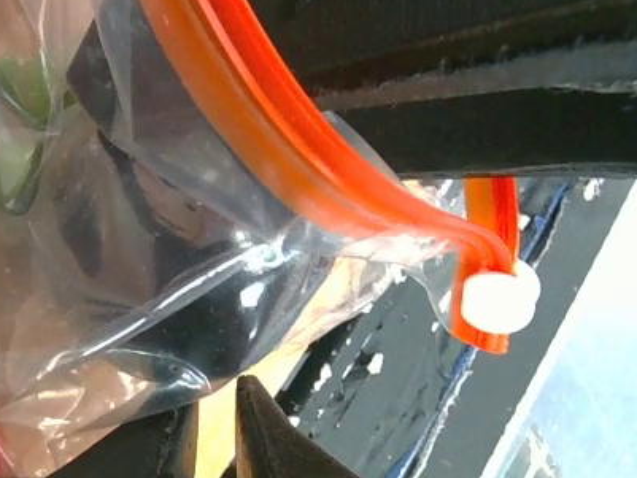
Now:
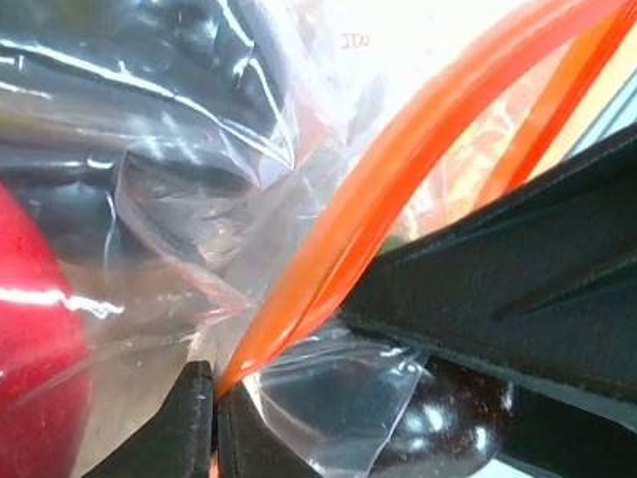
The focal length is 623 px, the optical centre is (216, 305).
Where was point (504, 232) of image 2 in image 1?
moved
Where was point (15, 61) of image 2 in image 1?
out of view
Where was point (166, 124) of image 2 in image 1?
out of view
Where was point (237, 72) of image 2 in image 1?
out of view
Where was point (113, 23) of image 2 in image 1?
out of view
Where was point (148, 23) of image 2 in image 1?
out of view
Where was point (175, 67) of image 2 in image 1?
out of view
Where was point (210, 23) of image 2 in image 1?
out of view
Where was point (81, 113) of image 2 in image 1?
out of view
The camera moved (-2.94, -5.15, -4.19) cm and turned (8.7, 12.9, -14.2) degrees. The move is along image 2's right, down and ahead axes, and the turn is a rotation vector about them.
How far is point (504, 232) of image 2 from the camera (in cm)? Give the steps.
Match in image 1: it moved, so can't triangulate
Depth by eye ≈ 13.4 cm
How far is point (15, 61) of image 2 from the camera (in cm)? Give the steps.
Match in image 1: out of view, so can't triangulate
Depth by eye ≈ 13.9 cm
